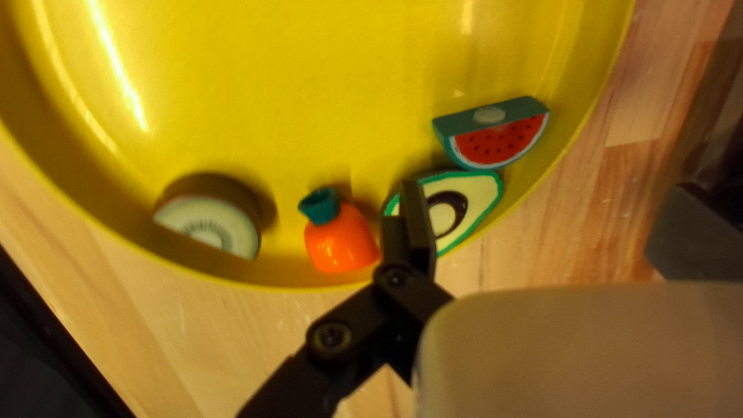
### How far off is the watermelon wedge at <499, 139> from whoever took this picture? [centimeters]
19.3

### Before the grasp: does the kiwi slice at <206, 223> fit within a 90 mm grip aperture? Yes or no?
Yes

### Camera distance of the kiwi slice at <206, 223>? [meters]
0.189

